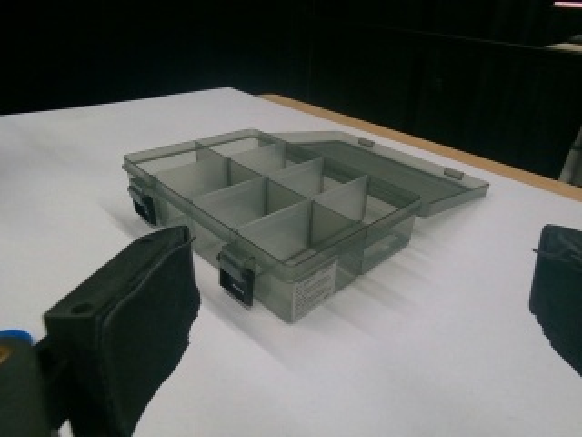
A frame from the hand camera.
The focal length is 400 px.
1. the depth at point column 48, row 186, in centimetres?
36.5 cm
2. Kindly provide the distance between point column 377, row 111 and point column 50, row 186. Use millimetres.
1485 mm
